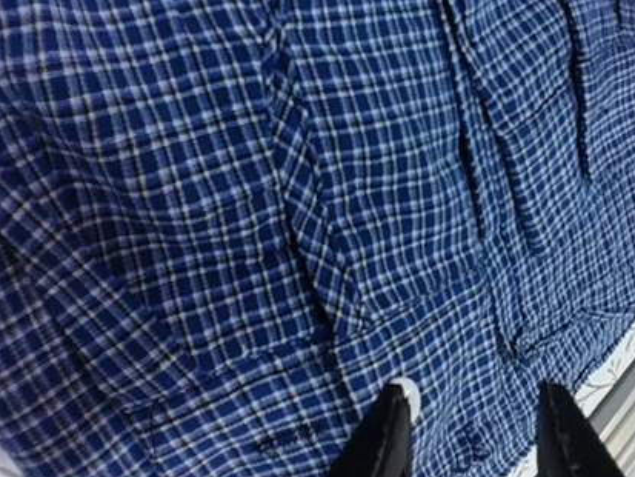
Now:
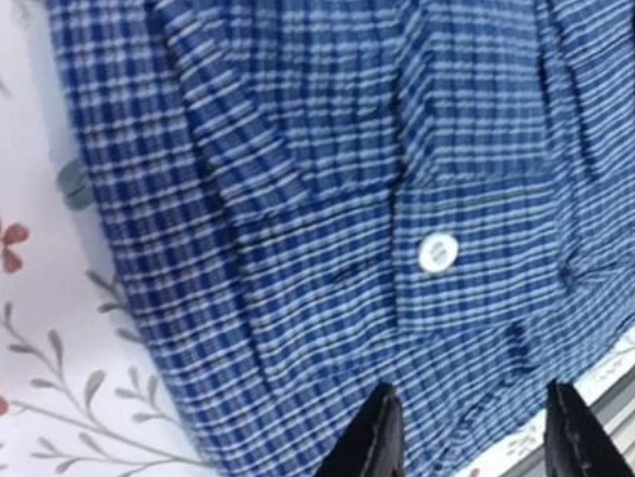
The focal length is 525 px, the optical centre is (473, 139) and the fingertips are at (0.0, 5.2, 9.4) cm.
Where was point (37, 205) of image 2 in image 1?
out of view
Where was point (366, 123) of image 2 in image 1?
[260, 275]
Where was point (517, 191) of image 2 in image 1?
[455, 301]
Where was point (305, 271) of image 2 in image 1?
[218, 445]
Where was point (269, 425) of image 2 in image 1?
out of view
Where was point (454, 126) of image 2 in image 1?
[369, 254]
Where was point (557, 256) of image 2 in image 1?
[502, 340]
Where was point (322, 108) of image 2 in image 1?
[199, 267]
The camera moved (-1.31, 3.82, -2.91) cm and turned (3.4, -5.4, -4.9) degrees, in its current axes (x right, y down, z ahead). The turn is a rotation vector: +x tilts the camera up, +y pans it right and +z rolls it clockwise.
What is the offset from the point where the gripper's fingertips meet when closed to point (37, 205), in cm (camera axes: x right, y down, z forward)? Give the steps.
In image 1: out of view, so can't triangulate
Estimated depth ~ 9.7 cm
Right of the camera ~ -10.7 cm
Down from the camera ~ 1.6 cm
Offset = (right, down, depth) - fingertips = (-10.7, 1.6, 9.7) - (0.0, 5.2, 9.4) = (-10.7, -3.6, 0.3) cm
Between the fingers? no
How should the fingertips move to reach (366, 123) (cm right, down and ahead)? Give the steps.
In image 1: (260, 275)
Lens distortion: large, but it mostly cancels out here
With the camera's turn undone = (260, 275) rotated by (-3.4, 5.4, 4.9) degrees = (301, 287)
Parallax in y = 287 - 123 = 164 px
Pixels from centre = 287 - 139 = 148 px
Depth = (focal length * move down - pixels from centre * move ahead) / parallax = (525 * 3.82 - 148 * (-2.91)) / 164 = (2005.5 - (-430.68)) / 164 = 2436.18 / 164 = 14.9 cm
Right of the camera = (x - centre x) * depth / focal length = (366 - 473) * 14.9 / 525 = -3.0 cm
Down from the camera = (y - centre y) * depth / focal length = (123 - 139) * 14.9 / 525 = -0.5 cm
Offset = (right, down, depth) - fingertips = (-3.0, -0.5, 14.9) - (0.0, 5.2, 9.4) = (-3.0, -5.7, 5.5) cm
Between the fingers? no
